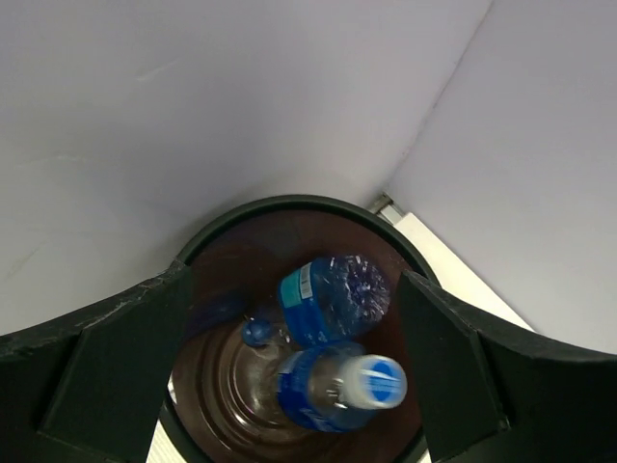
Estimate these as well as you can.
Q1. Compute the norm of the vector from pixel x=431, y=133 to the bin near x=289, y=204.
A1. roughly 288 millimeters

Q2. how far apart pixel x=347, y=148 and pixel x=153, y=387
A2. roughly 287 millimeters

Q3. Looking at this photo, is the bin near x=289, y=204 or pixel x=546, y=137 farther from where the picture was taken?
A3. pixel x=546, y=137

Q4. Which object, pixel x=153, y=387 or pixel x=299, y=205, has more distance to the camera?
A4. pixel x=299, y=205

Q5. Can you tell how far pixel x=347, y=148 is from the camera?
A5. roughly 357 millimeters

Q6. Need depth of pixel x=431, y=133 from the camera.
A6. roughly 468 millimeters

